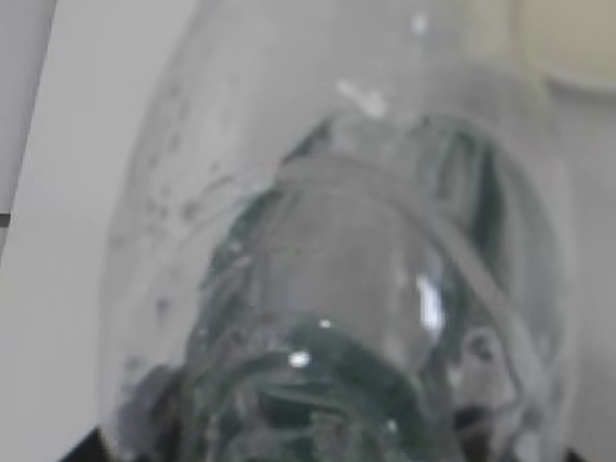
please estimate depth for the spot at pixel (57, 358)
I need it in meters.

0.382

please estimate depth for the spot at pixel (557, 100)
I need it in meters.

0.225

please estimate depth for the spot at pixel (77, 334)
I need it in meters.

0.373

please estimate depth for the spot at pixel (78, 196)
I need it in meters.

0.378

please estimate depth for the spot at pixel (20, 250)
I need it in meters.

0.409

please estimate depth for the spot at pixel (95, 380)
I need it in meters.

0.358

If I drew a straight line from the spot at pixel (20, 250) to the spot at pixel (35, 282), how long would it be in meters?

0.023

Need depth of the spot at pixel (35, 282) from the camera. I need it in meters.

0.398

